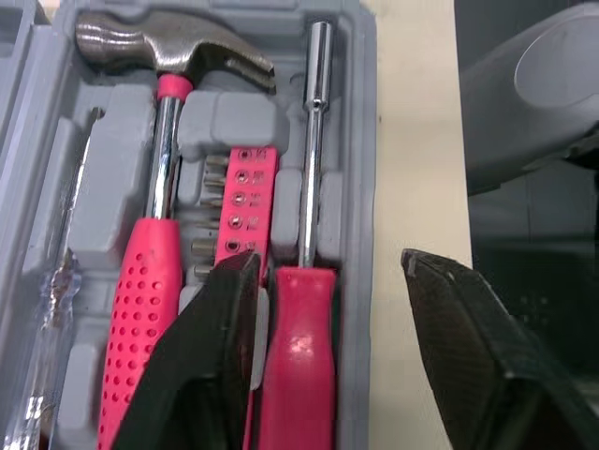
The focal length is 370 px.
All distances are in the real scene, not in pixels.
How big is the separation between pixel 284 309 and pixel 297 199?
0.125 ft

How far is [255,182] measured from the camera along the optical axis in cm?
12.5

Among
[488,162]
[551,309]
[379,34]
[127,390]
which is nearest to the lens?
[127,390]

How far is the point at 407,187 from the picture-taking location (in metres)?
0.141

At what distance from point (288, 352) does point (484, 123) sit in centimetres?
23.7

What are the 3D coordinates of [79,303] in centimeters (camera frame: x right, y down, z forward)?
(-7.3, 2.5, 12.1)

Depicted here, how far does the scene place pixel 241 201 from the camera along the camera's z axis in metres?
0.123

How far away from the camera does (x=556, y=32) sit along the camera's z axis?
8.91 inches

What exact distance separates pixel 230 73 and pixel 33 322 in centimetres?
11.0

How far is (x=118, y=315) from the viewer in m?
0.114

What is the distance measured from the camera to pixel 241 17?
0.460ft

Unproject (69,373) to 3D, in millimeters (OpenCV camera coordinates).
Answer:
(-73, 47, 116)

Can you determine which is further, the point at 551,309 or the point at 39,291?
the point at 551,309

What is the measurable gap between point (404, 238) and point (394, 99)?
58 mm

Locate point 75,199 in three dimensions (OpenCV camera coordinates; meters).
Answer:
(-0.077, -0.009, 0.125)

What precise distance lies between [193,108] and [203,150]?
16 millimetres

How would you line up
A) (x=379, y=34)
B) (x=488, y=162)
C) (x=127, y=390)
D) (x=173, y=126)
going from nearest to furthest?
(x=127, y=390) < (x=173, y=126) < (x=379, y=34) < (x=488, y=162)

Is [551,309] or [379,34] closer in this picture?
[379,34]

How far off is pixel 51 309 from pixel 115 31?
10.4 centimetres

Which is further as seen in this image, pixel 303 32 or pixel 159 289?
pixel 303 32

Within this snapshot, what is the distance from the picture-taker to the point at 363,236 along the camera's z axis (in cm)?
11.7

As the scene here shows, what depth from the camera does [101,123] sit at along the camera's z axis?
5.08 inches

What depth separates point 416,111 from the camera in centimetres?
14.9
